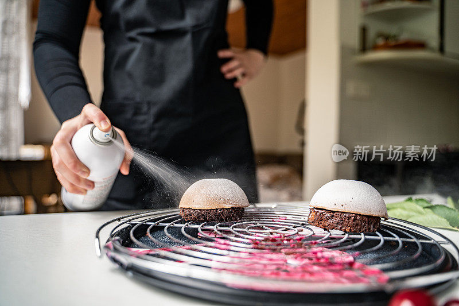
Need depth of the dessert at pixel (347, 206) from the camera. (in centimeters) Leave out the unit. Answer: 54.0
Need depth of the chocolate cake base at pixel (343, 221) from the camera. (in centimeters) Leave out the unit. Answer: 54.4
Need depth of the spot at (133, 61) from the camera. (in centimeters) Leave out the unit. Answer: 79.1
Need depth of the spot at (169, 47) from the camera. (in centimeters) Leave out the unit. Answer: 80.7
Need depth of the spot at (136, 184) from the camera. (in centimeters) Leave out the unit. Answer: 79.2
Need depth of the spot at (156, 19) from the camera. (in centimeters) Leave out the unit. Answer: 79.4
